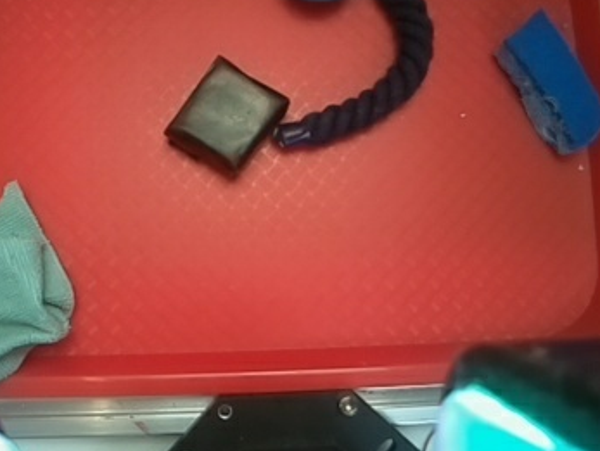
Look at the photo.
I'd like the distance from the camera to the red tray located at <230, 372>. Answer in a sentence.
In camera coordinates, the red tray located at <230, 372> has a depth of 27.5 centimeters.

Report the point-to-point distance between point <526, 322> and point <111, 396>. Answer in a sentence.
Measured point to point, point <526, 322> and point <111, 396> are 21.7 centimeters apart.

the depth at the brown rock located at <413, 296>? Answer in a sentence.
I don't see any brown rock in this image.

